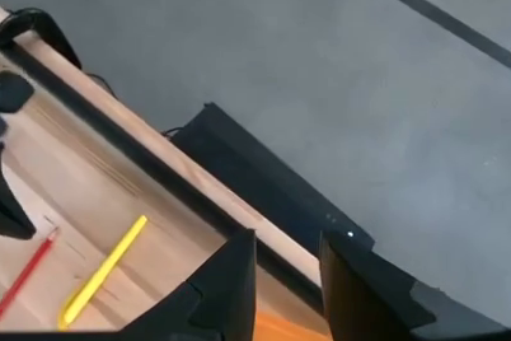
I want to add a text label beside the red pencil at column 47, row 243 on its side away from the gripper. Should it go to the left or right of the red pencil at column 47, row 243?
Left.
Mirror this picture across its vertical midline: is the yellow pen at column 78, row 300 now left or right of centre?
Right.
Which half of a mirrored copy of this photo contains the yellow pen at column 78, row 300, left or right?
Right.
